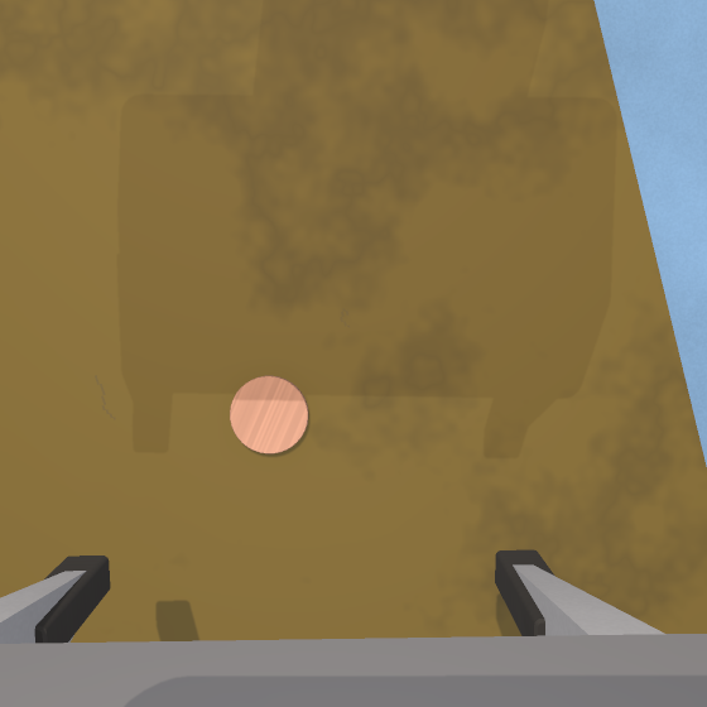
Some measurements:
Q1. Tell me the distance from the viewpoint to the coin seen at (269,414).
A1. approx. 158 millimeters

Q2. what depth is the spot at (70,317) at
A2. approx. 159 millimeters

Q3. Report the depth value at the spot at (669,28).
A3. approx. 151 millimeters

Q4. Where along the depth axis is the spot at (219,251), counting from the camera?
A4. approx. 156 millimeters

Q5. I want to know how far the spot at (87,490) is from the camera.
A5. approx. 163 millimeters

Q6. Where along the depth axis is the spot at (107,379), counting from the camera?
A6. approx. 160 millimeters

Q7. Does the spot at (534,68) lie beyond 300 millimeters of the camera? Return a boolean.
A7. false

Q8. depth from camera for the spot at (698,366)
A8. approx. 159 millimeters

